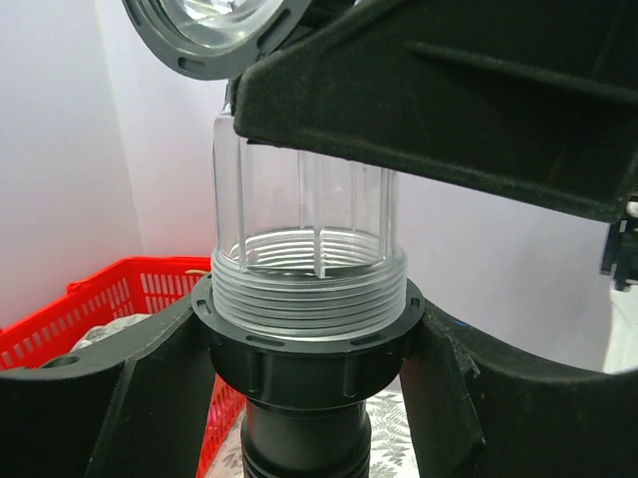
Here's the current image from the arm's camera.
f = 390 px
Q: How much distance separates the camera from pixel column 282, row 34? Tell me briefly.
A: The range from the camera to pixel column 282, row 34 is 72 millimeters.
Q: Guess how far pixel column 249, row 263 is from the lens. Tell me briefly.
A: The camera is separated from pixel column 249, row 263 by 100 millimeters.
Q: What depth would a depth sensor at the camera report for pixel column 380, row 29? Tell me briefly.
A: The camera is separated from pixel column 380, row 29 by 71 millimeters.
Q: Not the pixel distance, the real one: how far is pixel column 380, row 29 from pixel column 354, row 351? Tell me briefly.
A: The Euclidean distance from pixel column 380, row 29 to pixel column 354, row 351 measures 68 millimeters.
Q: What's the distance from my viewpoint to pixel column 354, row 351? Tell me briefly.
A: The camera is separated from pixel column 354, row 351 by 92 millimeters.
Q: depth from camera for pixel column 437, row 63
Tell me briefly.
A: Looking through the camera, pixel column 437, row 63 is about 73 millimeters away.
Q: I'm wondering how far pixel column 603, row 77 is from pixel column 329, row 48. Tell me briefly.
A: A string stretched from pixel column 329, row 48 to pixel column 603, row 77 would measure 52 millimeters.
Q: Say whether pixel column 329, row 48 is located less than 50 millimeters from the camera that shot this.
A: no
